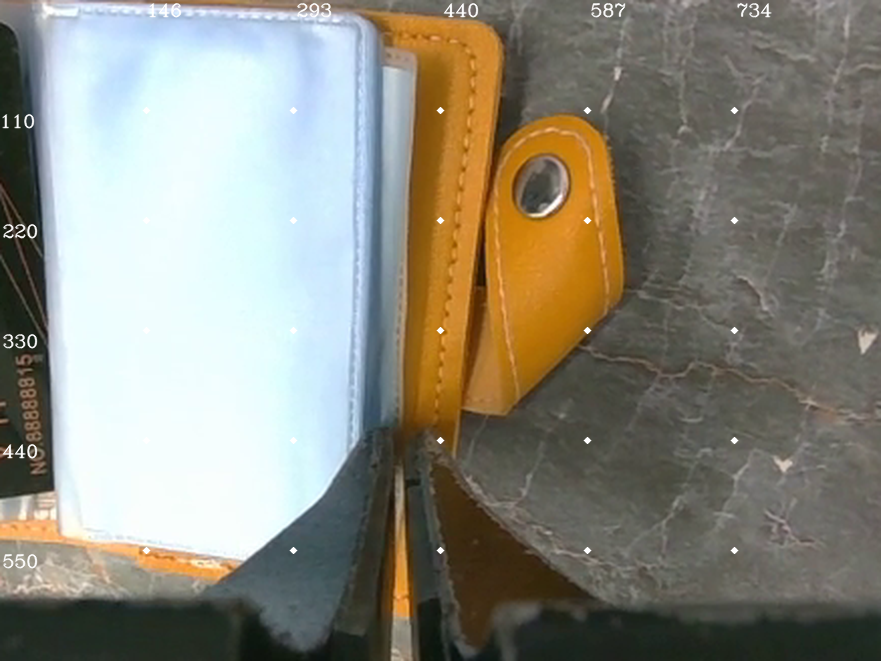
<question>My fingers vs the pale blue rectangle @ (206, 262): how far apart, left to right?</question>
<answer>Roughly 3.1 cm to the left.</answer>
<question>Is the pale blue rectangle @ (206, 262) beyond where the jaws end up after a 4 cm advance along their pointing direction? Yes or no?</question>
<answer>No</answer>
